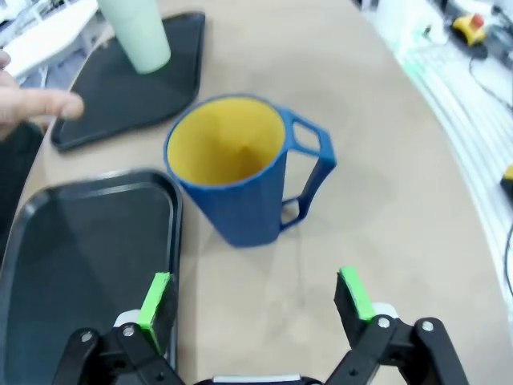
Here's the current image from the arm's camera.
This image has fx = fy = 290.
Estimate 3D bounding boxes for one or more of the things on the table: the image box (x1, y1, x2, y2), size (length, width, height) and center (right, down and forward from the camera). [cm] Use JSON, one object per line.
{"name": "blue mug", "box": [164, 95, 337, 247], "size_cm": [9.6, 7.9, 11.6], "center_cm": [-0.4, -1.0, 22.3]}

